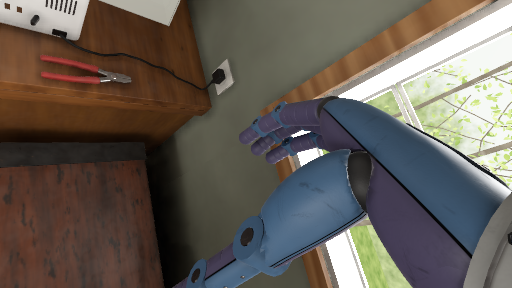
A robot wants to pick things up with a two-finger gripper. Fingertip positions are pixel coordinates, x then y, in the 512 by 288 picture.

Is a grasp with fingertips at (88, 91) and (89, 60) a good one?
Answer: Yes

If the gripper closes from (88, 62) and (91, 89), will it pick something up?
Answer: Yes

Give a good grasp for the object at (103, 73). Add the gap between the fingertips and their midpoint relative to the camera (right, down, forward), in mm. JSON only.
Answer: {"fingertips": [[89, 62], [91, 88]], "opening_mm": 70, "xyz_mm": [-390, -161, 547]}

